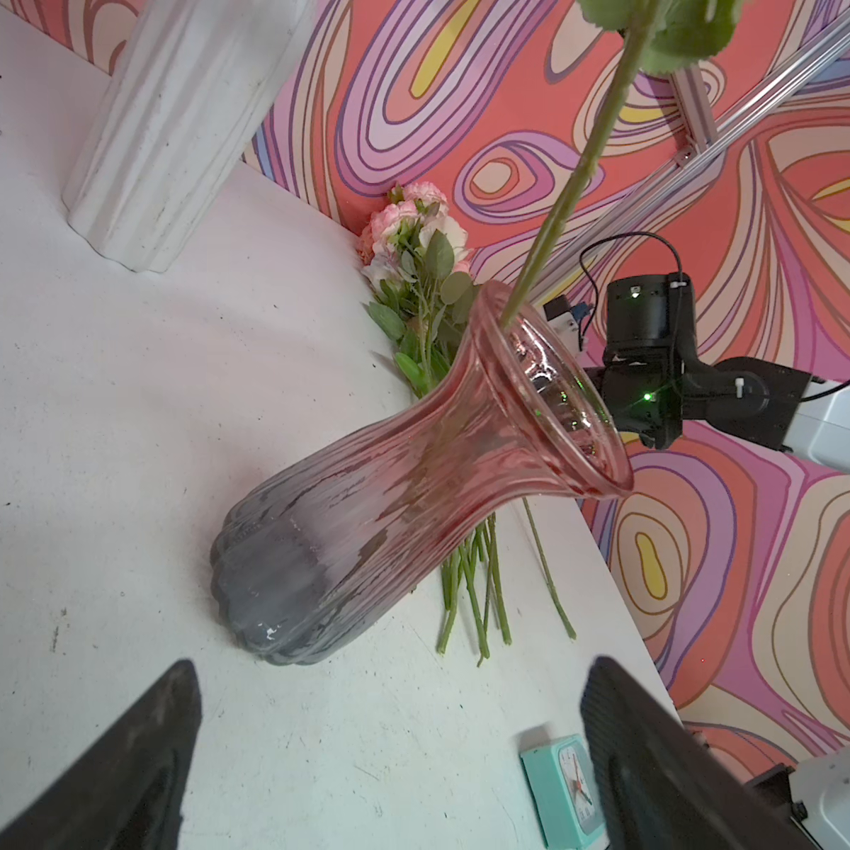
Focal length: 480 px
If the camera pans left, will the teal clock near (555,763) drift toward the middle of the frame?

no

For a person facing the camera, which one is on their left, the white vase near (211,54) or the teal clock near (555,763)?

the teal clock

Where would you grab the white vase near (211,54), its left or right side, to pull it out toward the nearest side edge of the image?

left

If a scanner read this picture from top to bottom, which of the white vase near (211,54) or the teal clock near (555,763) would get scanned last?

the teal clock

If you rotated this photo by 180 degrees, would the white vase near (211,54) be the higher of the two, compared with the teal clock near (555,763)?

no

